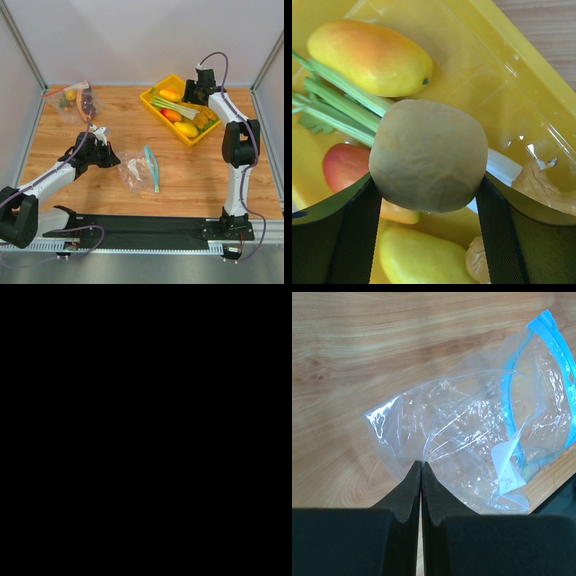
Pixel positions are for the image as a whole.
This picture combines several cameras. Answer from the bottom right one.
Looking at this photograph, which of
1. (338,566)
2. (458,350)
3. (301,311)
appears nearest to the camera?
(338,566)

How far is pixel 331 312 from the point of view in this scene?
0.172 meters

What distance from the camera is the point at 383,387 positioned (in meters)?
0.202

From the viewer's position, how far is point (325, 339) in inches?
6.75

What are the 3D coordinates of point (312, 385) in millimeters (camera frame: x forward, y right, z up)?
(170, -92, 37)

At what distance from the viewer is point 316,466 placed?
0.177 m

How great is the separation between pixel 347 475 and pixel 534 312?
0.311 metres

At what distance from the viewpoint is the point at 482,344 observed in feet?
0.872

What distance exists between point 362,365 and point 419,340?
63 mm

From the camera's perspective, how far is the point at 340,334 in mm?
177

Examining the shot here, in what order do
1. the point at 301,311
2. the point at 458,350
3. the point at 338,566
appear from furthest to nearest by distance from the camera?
the point at 458,350, the point at 301,311, the point at 338,566

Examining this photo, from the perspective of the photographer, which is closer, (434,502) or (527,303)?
(434,502)

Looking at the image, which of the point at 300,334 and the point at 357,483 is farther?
the point at 357,483

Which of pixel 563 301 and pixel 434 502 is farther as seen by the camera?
pixel 563 301

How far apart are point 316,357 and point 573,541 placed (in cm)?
18.9

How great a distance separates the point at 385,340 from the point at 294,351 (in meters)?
0.074

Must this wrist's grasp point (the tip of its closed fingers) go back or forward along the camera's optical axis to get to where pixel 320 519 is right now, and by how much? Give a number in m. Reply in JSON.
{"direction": "back", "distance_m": 0.117}

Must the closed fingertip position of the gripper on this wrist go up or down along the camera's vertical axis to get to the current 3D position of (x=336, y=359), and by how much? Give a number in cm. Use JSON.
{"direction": "up", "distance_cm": 8.0}

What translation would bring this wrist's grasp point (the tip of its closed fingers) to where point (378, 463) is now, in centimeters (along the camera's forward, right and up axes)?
(5.8, -4.2, -0.5)

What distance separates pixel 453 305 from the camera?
0.237 meters

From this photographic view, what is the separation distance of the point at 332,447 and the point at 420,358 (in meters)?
0.115

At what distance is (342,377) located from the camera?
181 millimetres

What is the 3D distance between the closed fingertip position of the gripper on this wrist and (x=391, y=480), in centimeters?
7.8

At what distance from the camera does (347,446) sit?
0.622ft

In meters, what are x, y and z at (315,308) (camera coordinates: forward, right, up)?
(0.165, -0.088, 0.093)

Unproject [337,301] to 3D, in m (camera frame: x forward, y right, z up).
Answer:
(0.173, -0.075, 0.103)

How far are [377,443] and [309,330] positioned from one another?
3.92 inches
